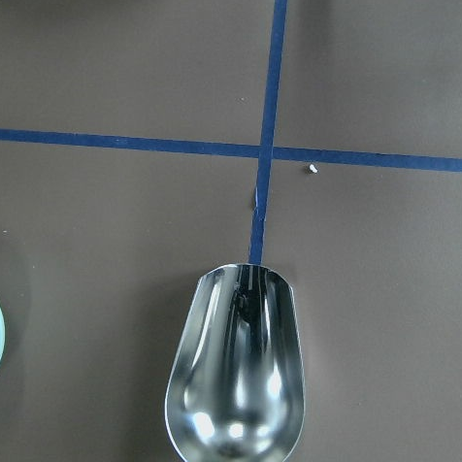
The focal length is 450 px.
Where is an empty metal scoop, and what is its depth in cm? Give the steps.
Pixel: (237, 379)
Opposite edges: (174, 363), (302, 363)
Span in pixels = 302 − 174 = 128 px
Physical span ≈ 9.3 cm
Distance = focal length × physical span ÷ span in pixels = 450 × 9.3 ÷ 128 = 32.7 cm
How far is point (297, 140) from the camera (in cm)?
35.4
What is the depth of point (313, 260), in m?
0.349
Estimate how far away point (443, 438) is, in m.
0.331
